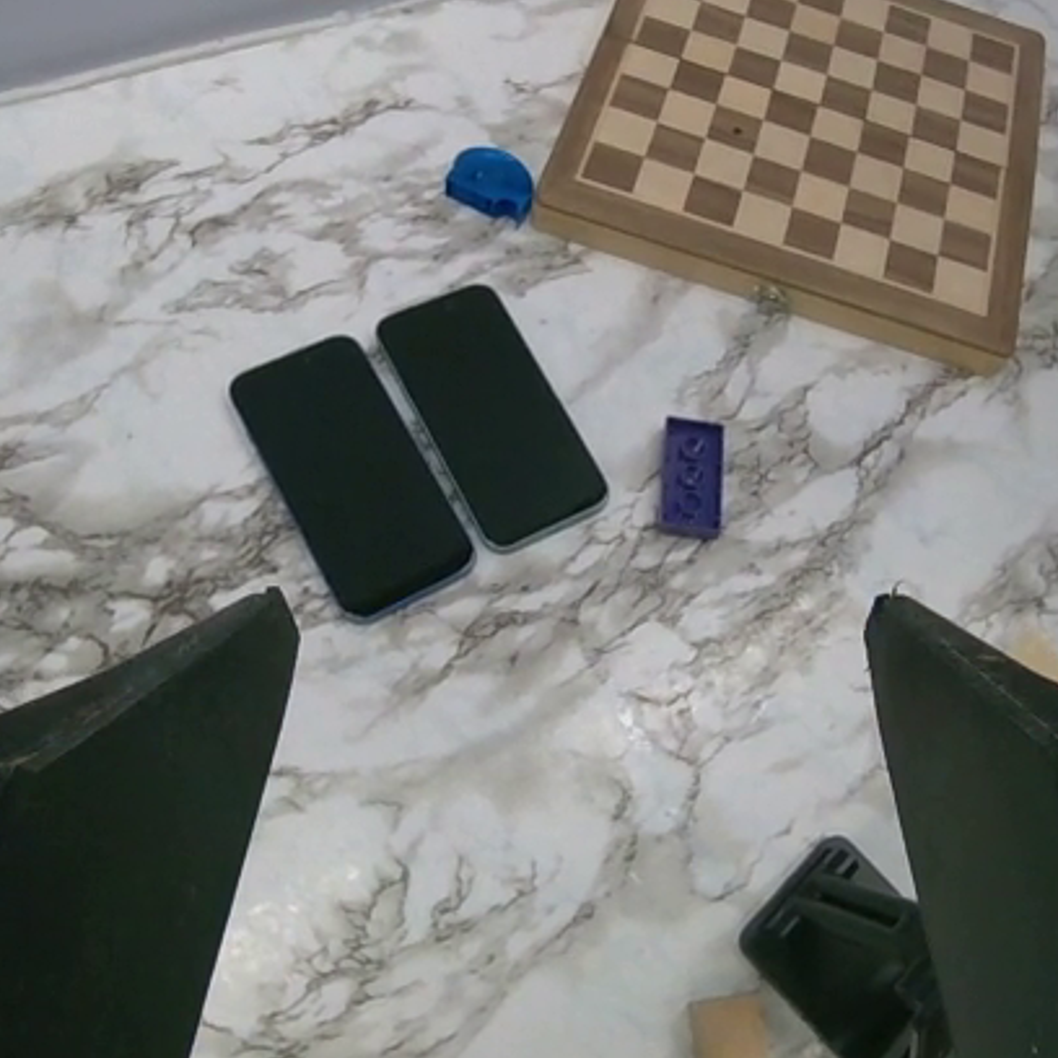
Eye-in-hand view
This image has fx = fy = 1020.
If a tape measure were stretched from the phone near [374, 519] to the purple brick near [693, 457], which way would it unroll in the image, left or right? right
Would the phone have to shift left in the image to move horizontally toward the purple brick near [693, 457]? no
